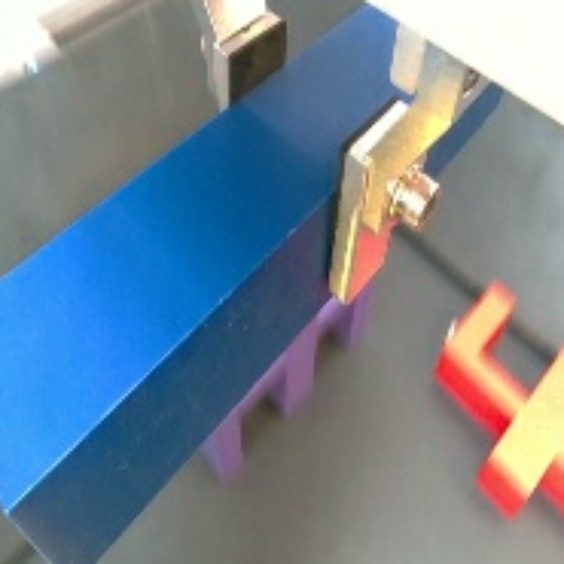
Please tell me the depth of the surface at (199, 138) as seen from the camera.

14.2 cm

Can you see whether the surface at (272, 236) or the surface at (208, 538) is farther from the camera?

the surface at (208, 538)

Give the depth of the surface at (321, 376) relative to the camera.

38.8 cm

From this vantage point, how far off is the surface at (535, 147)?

40.1 cm

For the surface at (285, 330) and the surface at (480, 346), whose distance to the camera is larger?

the surface at (480, 346)

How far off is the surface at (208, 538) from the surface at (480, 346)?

22.8 cm

